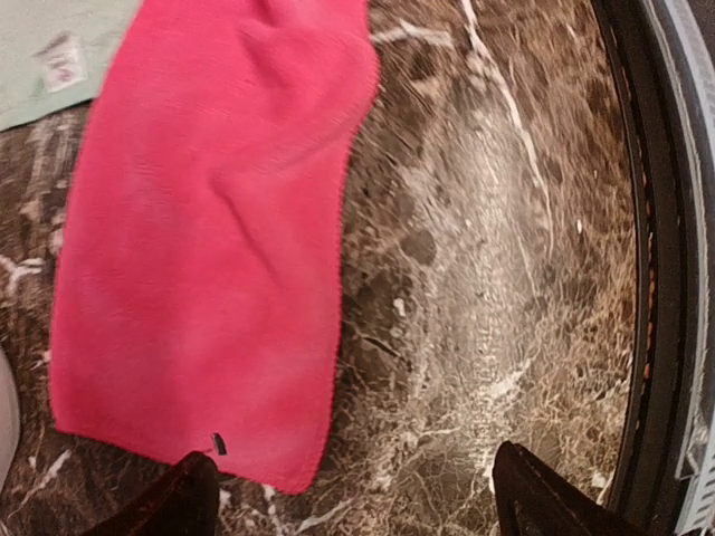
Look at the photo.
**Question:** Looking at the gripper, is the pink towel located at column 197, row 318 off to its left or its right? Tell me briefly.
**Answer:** The answer is left.

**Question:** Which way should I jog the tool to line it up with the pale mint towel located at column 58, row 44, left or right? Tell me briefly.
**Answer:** I'm going with left.

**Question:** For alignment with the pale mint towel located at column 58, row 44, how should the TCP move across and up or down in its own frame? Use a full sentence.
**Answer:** The gripper should go 18.7 cm to the left and 15.0 cm up.

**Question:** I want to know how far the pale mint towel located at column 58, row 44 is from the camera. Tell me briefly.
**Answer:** About 16.5 cm from the camera.

